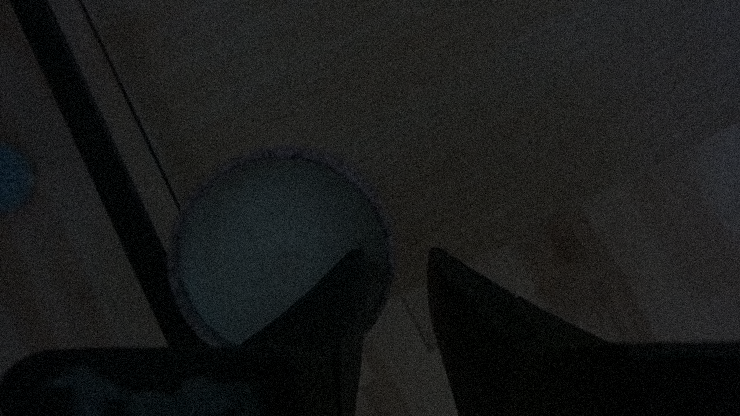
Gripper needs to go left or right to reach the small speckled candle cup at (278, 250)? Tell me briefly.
Left, I think.

